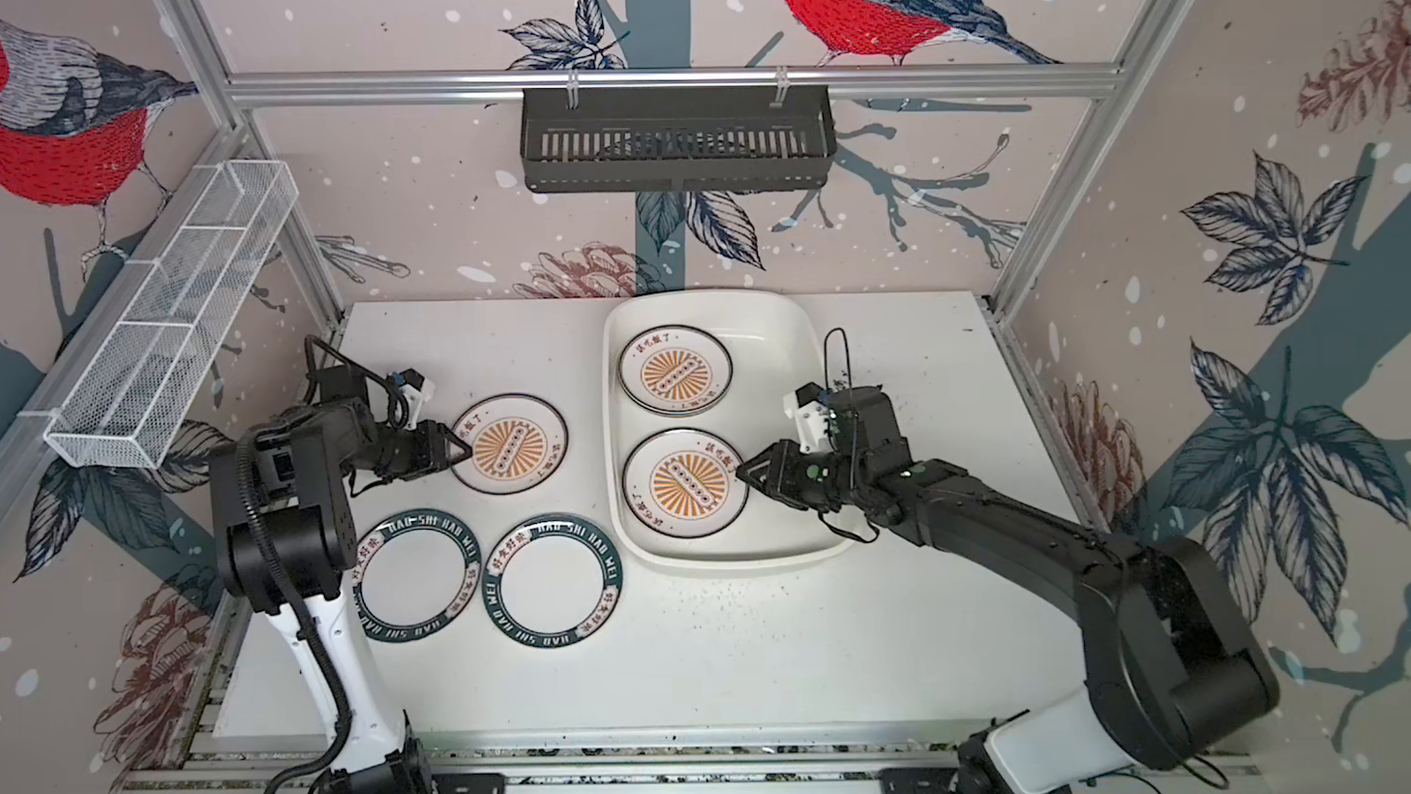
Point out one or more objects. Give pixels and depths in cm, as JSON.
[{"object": "aluminium frame top bar", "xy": [244, 85], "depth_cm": 94.4}, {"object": "black hanging wire basket", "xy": [571, 140], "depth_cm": 95.6}]
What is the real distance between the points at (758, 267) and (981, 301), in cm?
40.3
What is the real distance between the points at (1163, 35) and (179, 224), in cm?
122.2
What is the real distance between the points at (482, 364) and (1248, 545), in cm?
101.1
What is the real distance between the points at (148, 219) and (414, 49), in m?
0.389
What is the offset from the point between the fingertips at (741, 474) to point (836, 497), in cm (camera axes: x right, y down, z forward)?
8.3, 0.5, -12.9
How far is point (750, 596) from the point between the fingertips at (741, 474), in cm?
15.9
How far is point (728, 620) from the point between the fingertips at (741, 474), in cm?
18.3
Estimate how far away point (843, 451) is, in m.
0.741
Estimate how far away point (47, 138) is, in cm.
69.8
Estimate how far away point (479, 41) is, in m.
0.928
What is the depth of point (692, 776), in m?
0.779
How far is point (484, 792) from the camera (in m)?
0.759
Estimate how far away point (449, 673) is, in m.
0.859
